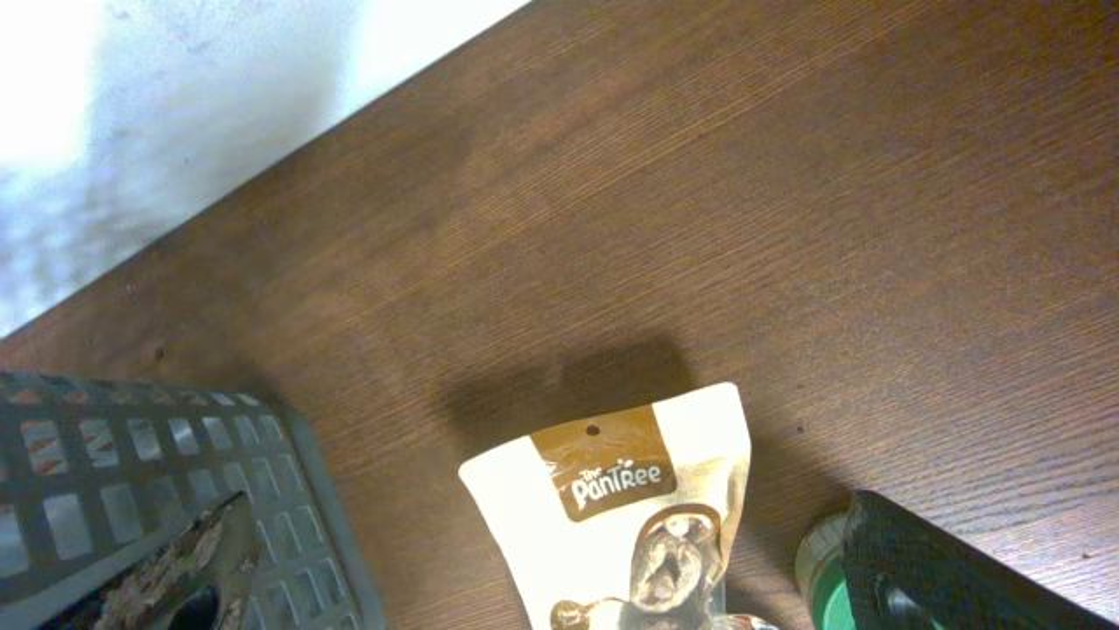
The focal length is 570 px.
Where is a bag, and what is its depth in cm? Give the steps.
Position in the image: (607, 496)
Edges: (507, 560), (742, 500)
Size in pixels = sqrt((742 - 507)**2 + (560 - 500)**2) = 243 px
Real size ~ 14.0 cm
Distance = focal length * real size / size in pixels = 570 * 14.0 / 243 = 32.8 cm
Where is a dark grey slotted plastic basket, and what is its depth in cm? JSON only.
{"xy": [126, 454], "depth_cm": 27.0}
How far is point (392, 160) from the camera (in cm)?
41.7
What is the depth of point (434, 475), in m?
0.388
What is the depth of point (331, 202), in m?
0.429
